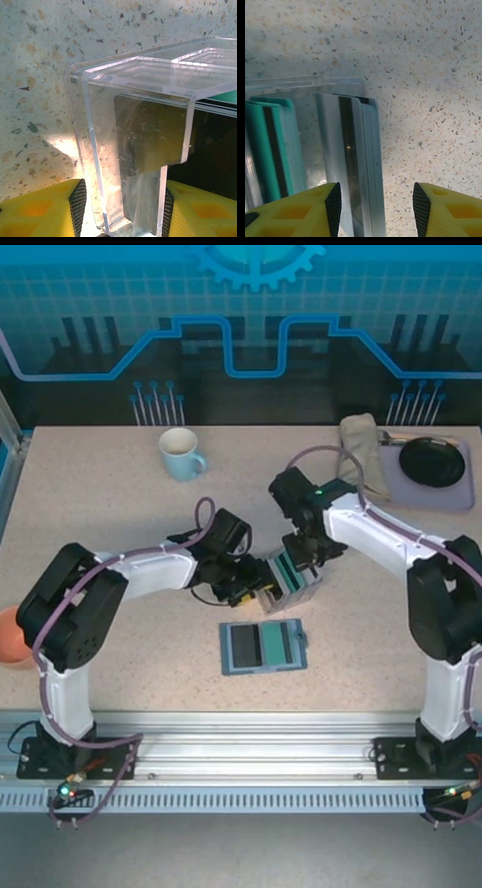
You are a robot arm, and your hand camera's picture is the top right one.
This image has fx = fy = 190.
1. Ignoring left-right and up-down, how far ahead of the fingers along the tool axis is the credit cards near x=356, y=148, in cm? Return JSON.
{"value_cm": 1.3}
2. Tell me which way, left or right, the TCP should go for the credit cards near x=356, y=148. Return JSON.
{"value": "left"}
